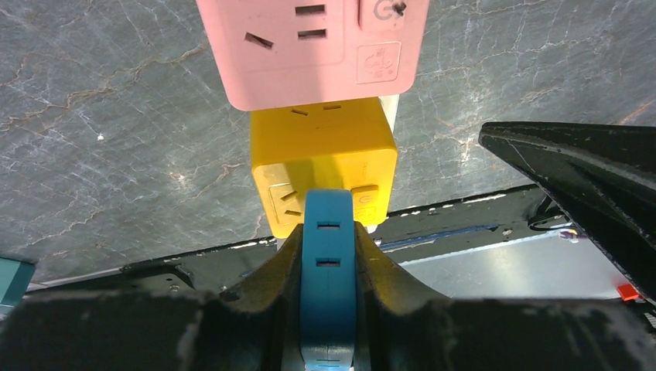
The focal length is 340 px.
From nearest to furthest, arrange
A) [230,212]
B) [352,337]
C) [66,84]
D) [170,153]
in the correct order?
[352,337], [66,84], [170,153], [230,212]

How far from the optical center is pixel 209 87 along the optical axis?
0.20 metres

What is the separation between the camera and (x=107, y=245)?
1.017ft

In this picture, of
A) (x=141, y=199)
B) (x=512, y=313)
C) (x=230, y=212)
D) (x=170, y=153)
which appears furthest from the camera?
(x=230, y=212)

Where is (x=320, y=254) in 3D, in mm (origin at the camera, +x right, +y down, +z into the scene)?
(-4, 21, 101)

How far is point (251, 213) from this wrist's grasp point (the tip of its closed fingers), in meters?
0.17

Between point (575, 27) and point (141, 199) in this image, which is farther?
point (141, 199)

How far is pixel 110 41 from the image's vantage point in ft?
0.55

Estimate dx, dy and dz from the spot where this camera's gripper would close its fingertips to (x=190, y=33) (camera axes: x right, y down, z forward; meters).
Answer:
(-0.071, -0.097, 0.022)

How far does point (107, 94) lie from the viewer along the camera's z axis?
0.19m

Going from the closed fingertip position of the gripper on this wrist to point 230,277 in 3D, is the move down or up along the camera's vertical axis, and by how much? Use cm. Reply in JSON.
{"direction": "down", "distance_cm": 9.0}

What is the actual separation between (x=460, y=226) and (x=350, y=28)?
34.1 centimetres

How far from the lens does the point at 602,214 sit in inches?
4.36

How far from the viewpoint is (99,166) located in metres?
0.23

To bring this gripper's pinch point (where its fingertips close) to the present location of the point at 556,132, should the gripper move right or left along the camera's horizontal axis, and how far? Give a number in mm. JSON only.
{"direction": "right", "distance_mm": 68}

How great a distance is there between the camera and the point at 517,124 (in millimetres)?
111

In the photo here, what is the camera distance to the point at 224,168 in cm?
25.4

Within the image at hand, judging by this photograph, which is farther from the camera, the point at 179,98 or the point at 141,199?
the point at 141,199

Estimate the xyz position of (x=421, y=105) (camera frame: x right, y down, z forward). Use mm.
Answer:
(62, -57, 233)

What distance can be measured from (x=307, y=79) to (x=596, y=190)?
92 millimetres

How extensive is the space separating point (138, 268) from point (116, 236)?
6.6 cm

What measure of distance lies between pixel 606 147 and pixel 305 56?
0.08m

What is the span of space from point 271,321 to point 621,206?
0.324ft

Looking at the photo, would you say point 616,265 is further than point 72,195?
No

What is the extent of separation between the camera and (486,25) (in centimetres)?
19.2

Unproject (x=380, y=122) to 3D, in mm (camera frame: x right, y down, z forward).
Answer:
(19, -26, 138)

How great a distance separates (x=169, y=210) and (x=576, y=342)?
300 millimetres
